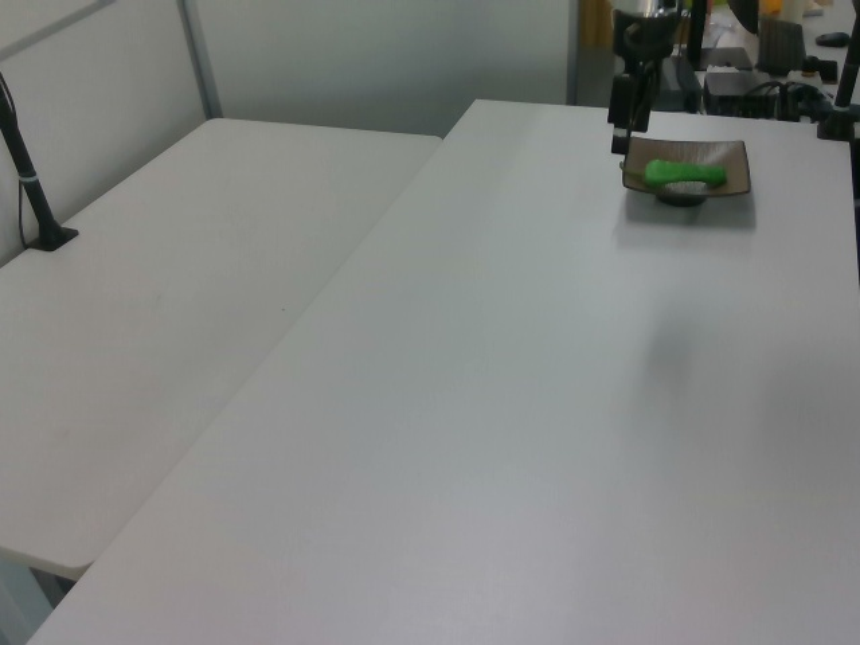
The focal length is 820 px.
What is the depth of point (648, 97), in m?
1.102
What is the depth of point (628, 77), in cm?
99.1
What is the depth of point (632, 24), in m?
0.987
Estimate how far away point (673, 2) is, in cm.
95.4
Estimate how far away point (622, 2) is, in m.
0.978
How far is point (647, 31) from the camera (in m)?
0.983
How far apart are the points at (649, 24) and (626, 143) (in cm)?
14.4
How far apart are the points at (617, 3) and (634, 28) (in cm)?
3.7
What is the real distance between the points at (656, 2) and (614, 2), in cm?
5.6
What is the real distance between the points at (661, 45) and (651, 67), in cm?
5.5
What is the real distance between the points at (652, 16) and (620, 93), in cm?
9.4
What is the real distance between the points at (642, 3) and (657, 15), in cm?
2.9
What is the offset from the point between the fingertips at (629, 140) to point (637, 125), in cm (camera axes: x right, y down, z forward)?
1.8, -2.7, 2.9
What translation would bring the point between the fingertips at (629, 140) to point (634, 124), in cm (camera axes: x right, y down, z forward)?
1.5, -2.9, 3.0
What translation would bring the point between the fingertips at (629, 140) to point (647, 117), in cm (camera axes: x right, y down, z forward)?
2.8, -3.5, 1.8
